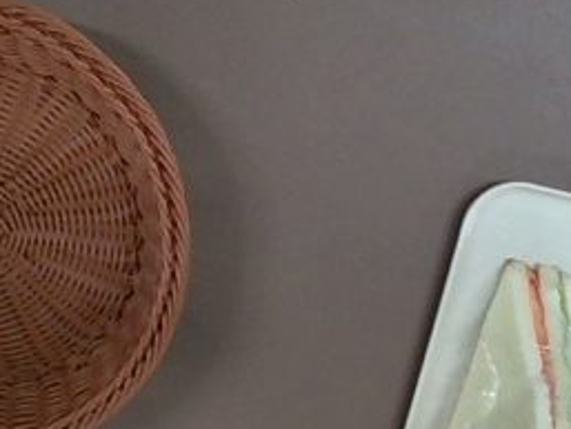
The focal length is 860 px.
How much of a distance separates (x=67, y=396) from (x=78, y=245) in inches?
3.85

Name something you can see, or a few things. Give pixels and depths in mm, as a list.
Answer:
- sandwich (532, 385): 578 mm

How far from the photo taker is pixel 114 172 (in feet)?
1.79

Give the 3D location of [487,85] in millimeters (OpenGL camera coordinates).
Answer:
(126, 80, -551)

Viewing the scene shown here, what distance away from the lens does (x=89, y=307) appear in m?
0.56

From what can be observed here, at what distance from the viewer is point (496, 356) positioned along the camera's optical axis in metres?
0.57

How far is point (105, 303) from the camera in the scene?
0.56m

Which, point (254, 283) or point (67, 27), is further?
point (254, 283)

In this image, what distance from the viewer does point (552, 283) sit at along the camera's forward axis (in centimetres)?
56.4

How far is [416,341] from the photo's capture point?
578 millimetres

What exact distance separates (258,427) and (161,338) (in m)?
0.12

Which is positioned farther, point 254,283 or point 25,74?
point 254,283

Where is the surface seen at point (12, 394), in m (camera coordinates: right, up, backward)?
(-0.182, -0.120, -0.560)

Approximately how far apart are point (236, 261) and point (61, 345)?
13.0 cm

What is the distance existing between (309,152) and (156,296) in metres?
0.14

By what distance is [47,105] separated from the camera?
542 millimetres

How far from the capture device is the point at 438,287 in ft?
1.88

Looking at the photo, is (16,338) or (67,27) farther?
(16,338)
